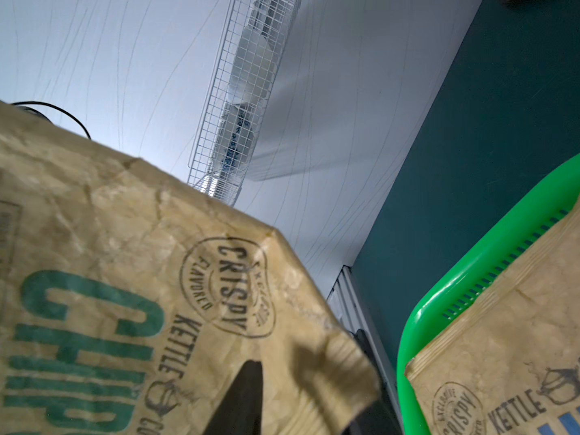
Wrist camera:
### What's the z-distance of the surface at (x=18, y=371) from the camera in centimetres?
9 cm.

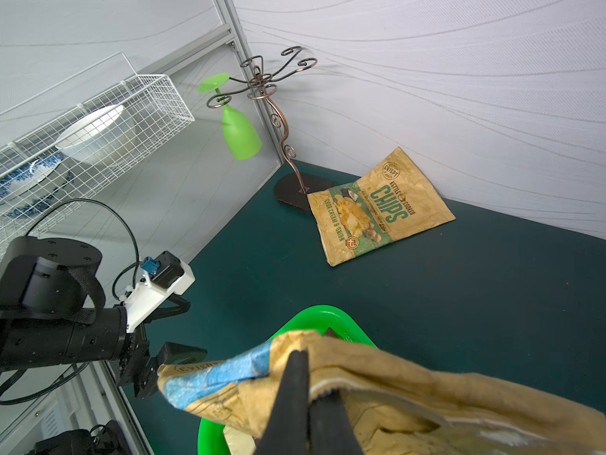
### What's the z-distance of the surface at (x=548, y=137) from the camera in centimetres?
42 cm.

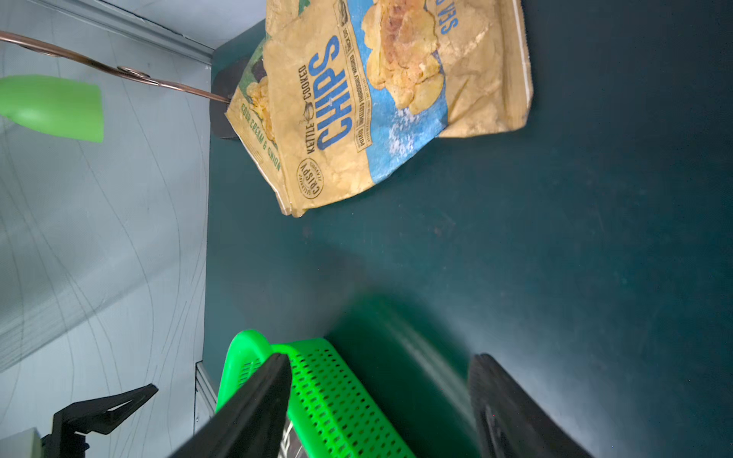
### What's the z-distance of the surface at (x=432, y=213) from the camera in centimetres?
23 cm.

